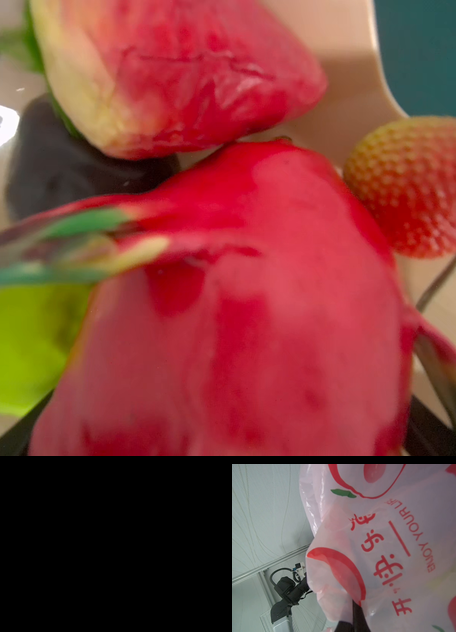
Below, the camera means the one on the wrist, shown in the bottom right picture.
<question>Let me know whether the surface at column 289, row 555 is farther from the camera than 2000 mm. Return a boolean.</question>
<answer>false</answer>
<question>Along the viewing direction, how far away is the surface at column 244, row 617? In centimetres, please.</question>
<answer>Approximately 60.9 cm.</answer>
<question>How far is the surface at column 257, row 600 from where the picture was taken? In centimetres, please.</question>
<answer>Its depth is about 65.0 cm.</answer>
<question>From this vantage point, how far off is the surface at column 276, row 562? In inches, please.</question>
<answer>I'd say 29.4 in.</answer>
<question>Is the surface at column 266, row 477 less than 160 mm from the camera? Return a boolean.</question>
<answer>false</answer>
